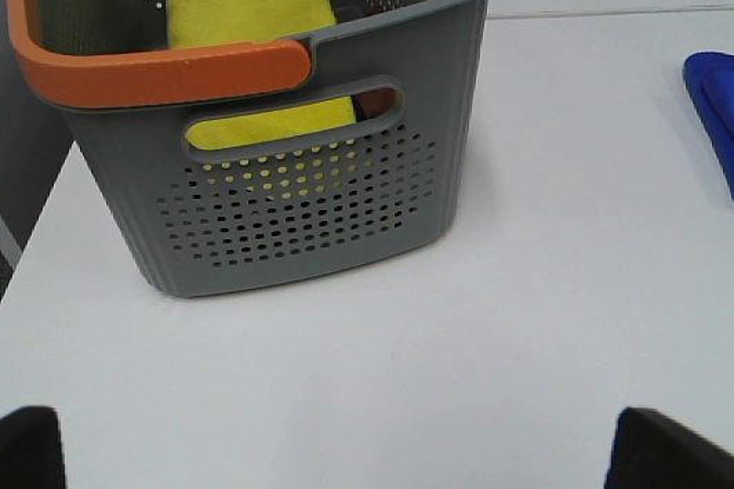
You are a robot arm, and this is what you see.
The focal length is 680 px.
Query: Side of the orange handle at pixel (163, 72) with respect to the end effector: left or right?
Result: left
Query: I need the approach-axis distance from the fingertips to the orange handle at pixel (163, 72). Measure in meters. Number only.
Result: 0.221
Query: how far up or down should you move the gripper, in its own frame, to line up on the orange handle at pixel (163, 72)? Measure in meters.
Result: up by 0.048
